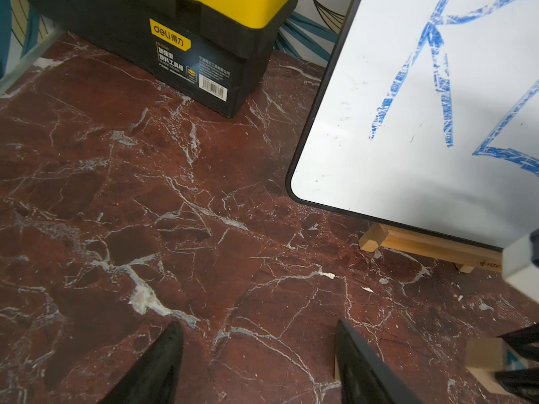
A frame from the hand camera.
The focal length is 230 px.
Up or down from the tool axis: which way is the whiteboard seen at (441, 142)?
Up
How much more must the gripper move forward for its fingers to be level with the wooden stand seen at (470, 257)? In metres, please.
0.145 m
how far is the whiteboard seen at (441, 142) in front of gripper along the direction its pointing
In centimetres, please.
14.7 cm
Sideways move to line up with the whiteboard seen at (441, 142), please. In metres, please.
Right: 0.169 m
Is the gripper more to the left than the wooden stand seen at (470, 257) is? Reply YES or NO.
YES
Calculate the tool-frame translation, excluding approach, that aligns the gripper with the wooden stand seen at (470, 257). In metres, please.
Right: 0.248 m and down: 0.086 m
